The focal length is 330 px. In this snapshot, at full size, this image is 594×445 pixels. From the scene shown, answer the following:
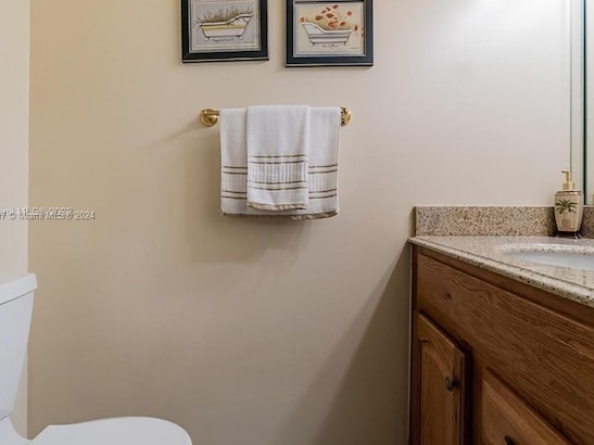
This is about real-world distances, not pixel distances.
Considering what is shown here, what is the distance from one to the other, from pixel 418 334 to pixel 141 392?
103 centimetres

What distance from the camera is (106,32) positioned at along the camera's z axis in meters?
1.24

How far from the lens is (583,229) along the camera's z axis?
3.71ft

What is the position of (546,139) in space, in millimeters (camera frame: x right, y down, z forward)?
(906, -301, 1180)

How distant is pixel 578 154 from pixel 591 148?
0.13 ft

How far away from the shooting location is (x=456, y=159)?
3.94ft

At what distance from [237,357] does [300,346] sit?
0.78ft

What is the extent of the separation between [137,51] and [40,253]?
2.74 feet

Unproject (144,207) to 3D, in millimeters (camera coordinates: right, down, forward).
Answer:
(-562, -55, 1253)

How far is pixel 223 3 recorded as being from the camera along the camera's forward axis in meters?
1.21

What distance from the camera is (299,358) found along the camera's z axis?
1.24 metres

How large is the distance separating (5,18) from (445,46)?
1538 millimetres

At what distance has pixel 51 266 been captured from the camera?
1.28m

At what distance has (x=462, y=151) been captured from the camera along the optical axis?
120cm

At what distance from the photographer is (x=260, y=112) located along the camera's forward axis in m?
1.15

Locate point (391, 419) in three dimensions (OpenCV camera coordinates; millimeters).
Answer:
(348, 721, 1230)

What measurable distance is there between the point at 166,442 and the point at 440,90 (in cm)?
136

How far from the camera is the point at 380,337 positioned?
4.02 ft
